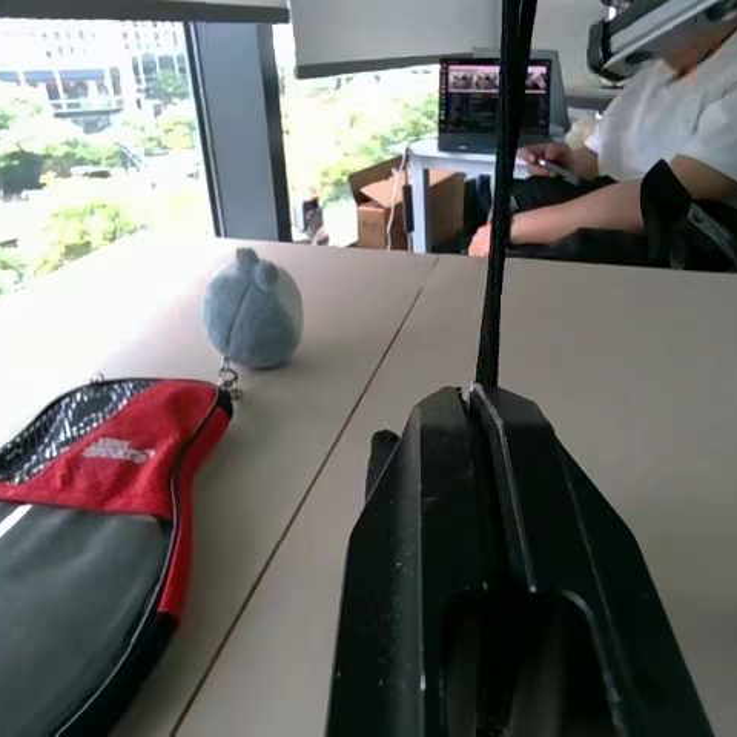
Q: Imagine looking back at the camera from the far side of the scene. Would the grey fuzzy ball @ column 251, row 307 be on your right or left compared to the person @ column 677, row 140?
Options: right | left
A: right
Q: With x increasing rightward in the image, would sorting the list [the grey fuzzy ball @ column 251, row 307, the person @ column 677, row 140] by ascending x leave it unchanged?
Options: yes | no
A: yes
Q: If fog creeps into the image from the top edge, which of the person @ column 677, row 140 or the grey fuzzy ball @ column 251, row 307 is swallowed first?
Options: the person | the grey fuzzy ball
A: the person
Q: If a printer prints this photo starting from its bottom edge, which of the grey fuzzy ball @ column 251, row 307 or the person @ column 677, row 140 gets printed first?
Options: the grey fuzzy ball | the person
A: the grey fuzzy ball
